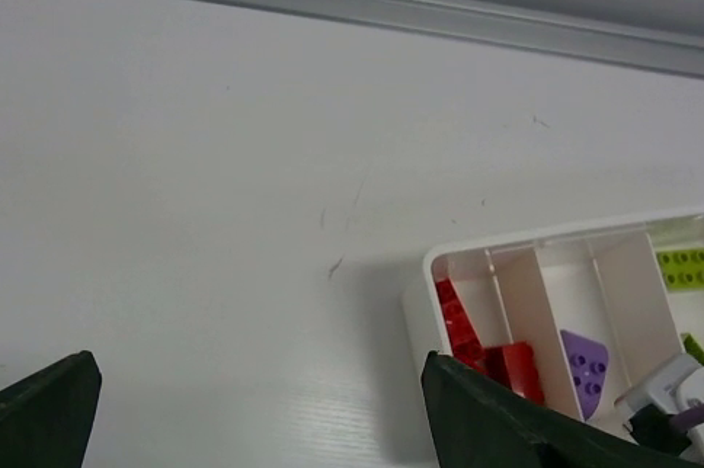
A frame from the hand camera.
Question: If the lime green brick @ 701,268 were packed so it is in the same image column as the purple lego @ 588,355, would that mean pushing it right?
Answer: No.

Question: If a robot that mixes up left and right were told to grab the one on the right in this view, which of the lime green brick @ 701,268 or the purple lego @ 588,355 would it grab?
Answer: The purple lego.

